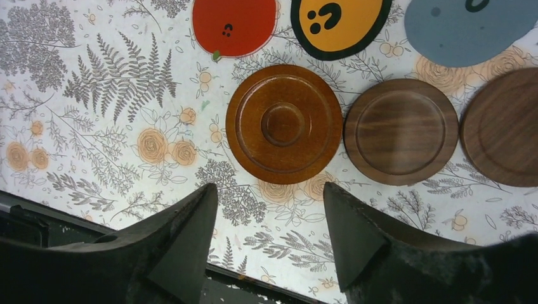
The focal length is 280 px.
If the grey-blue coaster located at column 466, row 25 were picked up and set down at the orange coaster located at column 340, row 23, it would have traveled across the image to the left.
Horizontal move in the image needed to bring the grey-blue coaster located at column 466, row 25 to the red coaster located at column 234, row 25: left.
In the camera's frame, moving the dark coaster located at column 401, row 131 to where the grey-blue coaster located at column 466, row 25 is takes 4.3 centimetres to the right, 8.1 centimetres up and 1.8 centimetres back.
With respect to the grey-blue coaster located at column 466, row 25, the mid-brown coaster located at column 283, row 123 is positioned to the left in the frame.
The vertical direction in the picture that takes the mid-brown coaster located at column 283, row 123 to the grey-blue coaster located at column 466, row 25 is up.
